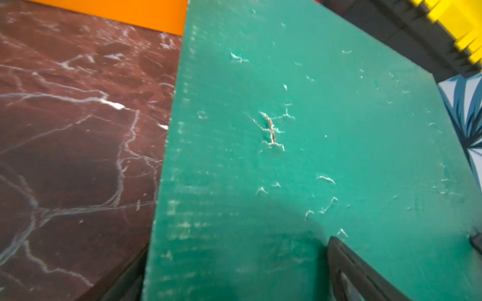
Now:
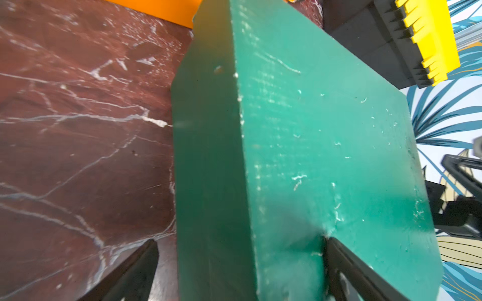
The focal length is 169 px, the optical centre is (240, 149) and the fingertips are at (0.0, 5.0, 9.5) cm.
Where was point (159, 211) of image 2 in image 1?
[101, 184]
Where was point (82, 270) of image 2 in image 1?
[11, 225]
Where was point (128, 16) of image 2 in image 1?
[104, 24]
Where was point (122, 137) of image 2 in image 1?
[78, 114]
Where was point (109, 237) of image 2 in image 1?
[44, 200]
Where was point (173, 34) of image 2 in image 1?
[144, 36]
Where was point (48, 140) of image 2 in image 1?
[11, 111]
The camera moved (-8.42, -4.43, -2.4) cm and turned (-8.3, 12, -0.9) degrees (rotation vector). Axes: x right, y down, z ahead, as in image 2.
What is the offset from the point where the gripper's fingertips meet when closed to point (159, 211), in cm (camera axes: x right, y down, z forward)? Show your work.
Same point in image 1: (101, 184)
Lens distortion: small
Without the rotation = (101, 184) rotated by (8.3, -12, 0.9) degrees = (32, 161)
Parallax in x = 32 - 159 = -127 px
Pixels from centre = 32 - 240 = -208 px
Depth = (focal length * move right - pixels from centre * move ahead) / parallax = (169 * (-8.42) - (-208) * (-2.4)) / (-127) = (-1422.98 - 499.2) / (-127) = -1922.18 / (-127) = 15.1 cm
Right of the camera ~ -7.3 cm
Down from the camera ~ 5.1 cm
From the fingertips = (right, down, depth) - fingertips = (-7.3, 5.1, 15.1) - (0.0, 5.0, 9.5) = (-7.3, 0.1, 5.6) cm
If I closed now, would that point be between the fingertips? no
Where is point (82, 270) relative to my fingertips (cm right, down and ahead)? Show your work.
Same point in image 1: (11, 225)
Lens distortion: small
Without the rotation = (11, 225) rotated by (8.3, -12, 0.9) degrees = (-109, 217)
Parallax in x = -109 - 82 = -191 px
Pixels from centre = -109 - 240 = -349 px
Depth = (focal length * move right - pixels from centre * move ahead) / parallax = (169 * (-8.42) - (-349) * (-2.4)) / (-191) = (-1422.98 - 837.6) / (-191) = -2260.58 / (-191) = 11.8 cm
Right of the camera ~ -11.1 cm
Down from the camera ~ 7.9 cm
From the fingertips = (right, down, depth) - fingertips = (-11.1, 7.9, 11.8) - (0.0, 5.0, 9.5) = (-11.1, 2.9, 2.3) cm
If I closed now, would that point be between the fingertips? no
